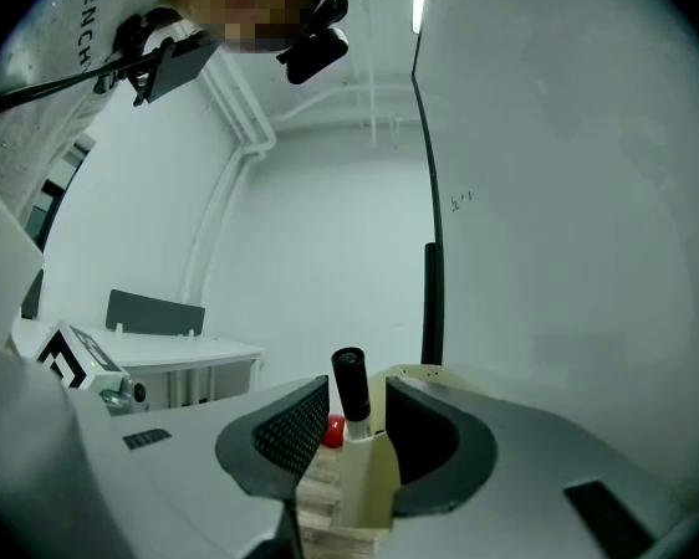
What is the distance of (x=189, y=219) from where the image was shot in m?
1.389

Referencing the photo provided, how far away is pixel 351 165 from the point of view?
1856mm

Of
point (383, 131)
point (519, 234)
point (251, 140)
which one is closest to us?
point (519, 234)

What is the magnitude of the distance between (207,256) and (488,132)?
214.2cm

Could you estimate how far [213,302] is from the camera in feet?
5.356

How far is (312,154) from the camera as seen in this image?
1.959 m

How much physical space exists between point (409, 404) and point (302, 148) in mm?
2619

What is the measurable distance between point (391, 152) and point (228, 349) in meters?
2.461

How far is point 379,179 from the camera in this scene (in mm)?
1775

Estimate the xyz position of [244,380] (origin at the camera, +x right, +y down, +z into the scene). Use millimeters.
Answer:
(-938, 904, 1434)

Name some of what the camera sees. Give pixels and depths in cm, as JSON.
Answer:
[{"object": "whiteboard marker", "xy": [351, 380], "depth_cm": 9.3}]

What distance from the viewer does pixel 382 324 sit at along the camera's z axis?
1.473 meters

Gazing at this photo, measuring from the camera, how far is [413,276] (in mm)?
1521

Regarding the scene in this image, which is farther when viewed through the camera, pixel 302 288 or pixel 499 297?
pixel 302 288

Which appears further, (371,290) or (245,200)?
(245,200)

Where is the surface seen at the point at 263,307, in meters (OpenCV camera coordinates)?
(-0.783, 0.253, 1.609)

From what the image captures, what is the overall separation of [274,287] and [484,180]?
1.707 meters

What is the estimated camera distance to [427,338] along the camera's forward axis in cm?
23.3
